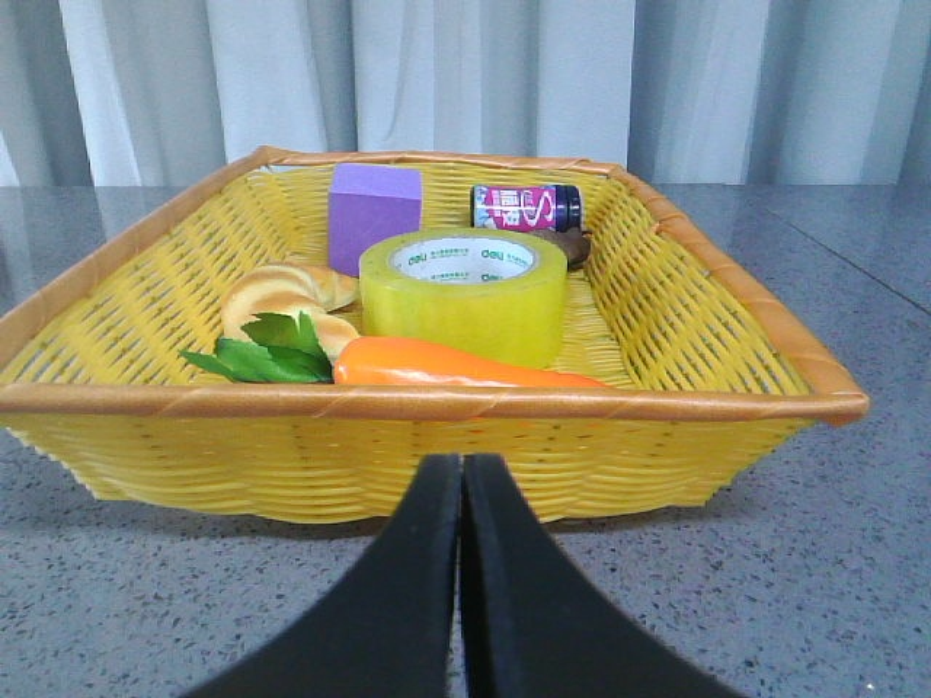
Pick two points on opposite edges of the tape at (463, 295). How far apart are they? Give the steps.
Physical span ≈ 10.5 cm
Edges: (361, 273), (565, 307)
Apparent span = √((565 - 361)² + (307 - 273)²) = 207 px
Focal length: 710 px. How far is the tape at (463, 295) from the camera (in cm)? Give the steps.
Distance = focal length · physical span / apparent span = 710 · 10.5 / 207 = 36.0 cm
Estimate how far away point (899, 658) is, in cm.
22.6
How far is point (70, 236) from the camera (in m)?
0.583
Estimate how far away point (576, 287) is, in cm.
47.7
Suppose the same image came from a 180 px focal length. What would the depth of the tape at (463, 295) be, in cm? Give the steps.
Distance = focal length · physical span / apparent span = 180 · 10.5 / 207 = 9.1 cm
